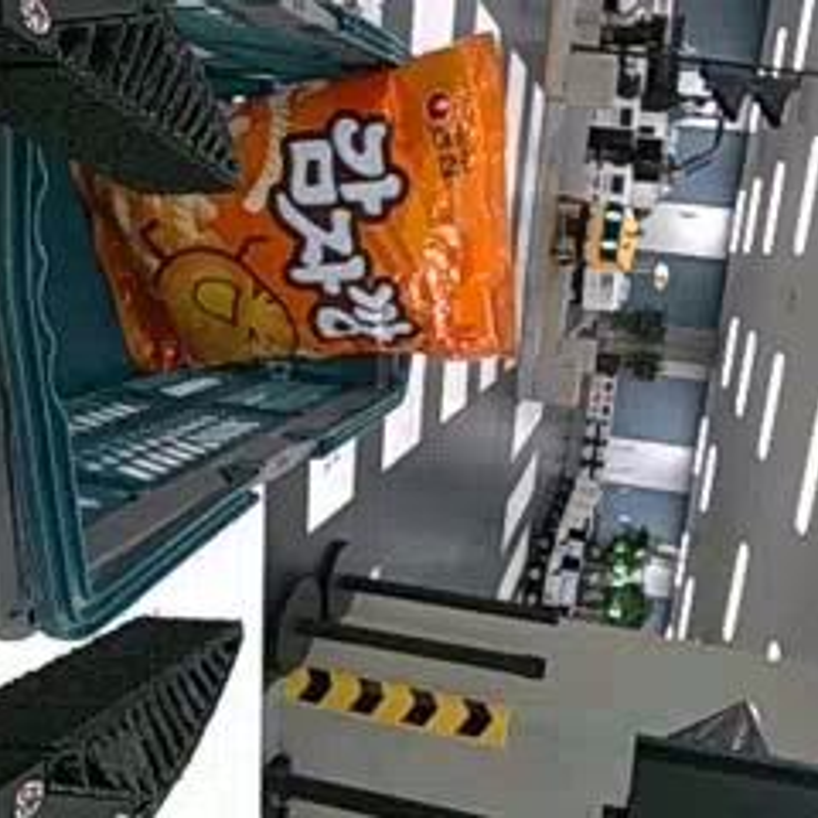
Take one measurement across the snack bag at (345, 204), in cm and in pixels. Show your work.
Physical size ≈ 21.2 cm
Edge pixels: (92, 219), (501, 196)
Size in the image = √((501 − 92)² + (219 − 196)²) = 410 px
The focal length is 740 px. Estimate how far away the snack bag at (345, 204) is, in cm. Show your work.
Depth = focal length × physical size ÷ size in the image = 740 × 21.2 ÷ 410 = 38.3 cm
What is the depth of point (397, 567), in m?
3.744
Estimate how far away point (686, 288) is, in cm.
1219.1
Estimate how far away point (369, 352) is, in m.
0.457
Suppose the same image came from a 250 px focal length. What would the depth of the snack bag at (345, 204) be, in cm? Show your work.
Depth = focal length × physical size ÷ size in the image = 250 × 21.2 ÷ 410 = 12.9 cm
